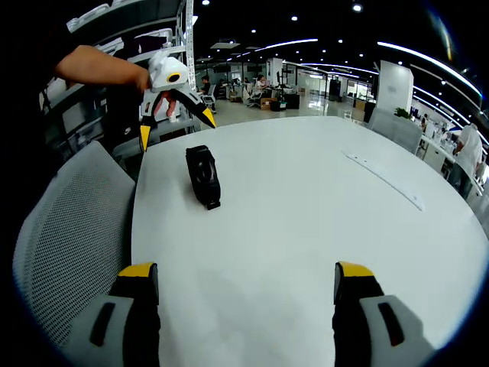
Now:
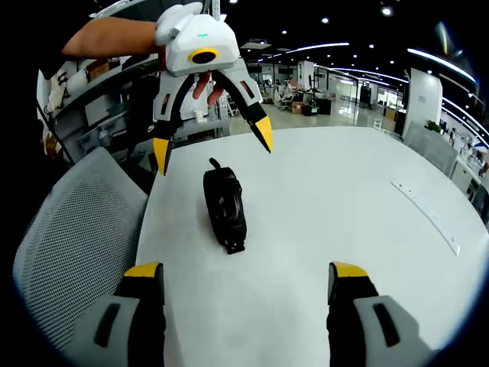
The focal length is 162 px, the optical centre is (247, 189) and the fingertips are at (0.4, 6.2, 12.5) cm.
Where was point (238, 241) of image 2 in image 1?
[215, 199]
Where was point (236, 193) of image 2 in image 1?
[211, 161]
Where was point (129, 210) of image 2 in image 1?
[121, 194]
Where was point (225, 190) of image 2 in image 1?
[203, 158]
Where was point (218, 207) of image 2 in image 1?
[199, 170]
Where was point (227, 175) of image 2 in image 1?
[203, 148]
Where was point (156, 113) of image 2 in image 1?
[141, 111]
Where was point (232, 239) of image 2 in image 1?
[210, 196]
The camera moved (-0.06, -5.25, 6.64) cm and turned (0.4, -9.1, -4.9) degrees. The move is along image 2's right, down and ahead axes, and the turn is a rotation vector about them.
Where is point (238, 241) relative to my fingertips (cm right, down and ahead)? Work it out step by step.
Same point in image 1: (215, 199)
Lens distortion: small
Without the rotation = (215, 199) rotated by (-0.4, 9.1, 4.9) degrees = (240, 198)
Disparity in y = 198 - 241 = -43 px
Pixels from centre = 198 - 189 = 9 px
Depth = (focal length * move down - pixels from centre * move ahead) / disparity = (162 * (-5.25) - 9 * 6.64) / (-43) = (-850.5 - 59.76) / (-43) = -910.26 / (-43) = 21.2 cm
Right of the camera: about -1.1 cm
Down from the camera: about 7.2 cm
Offset = (right, down, depth) - fingertips = (-1.1, 7.2, 21.2) - (0.4, 6.2, 12.5) = (-1.5, 1.0, 8.7) cm
Between the fingers? no
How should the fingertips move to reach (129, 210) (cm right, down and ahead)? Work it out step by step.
Same point in image 1: (121, 194)
Lens distortion: too large to triangulate
Depth by eye: about 25.4 cm
Right of the camera: about -23.1 cm
Down from the camera: about 4.2 cm
Offset = (right, down, depth) - fingertips = (-23.1, 4.2, 25.4) - (0.4, 6.2, 12.5) = (-23.5, -2.0, 12.9) cm
Between the fingers? no
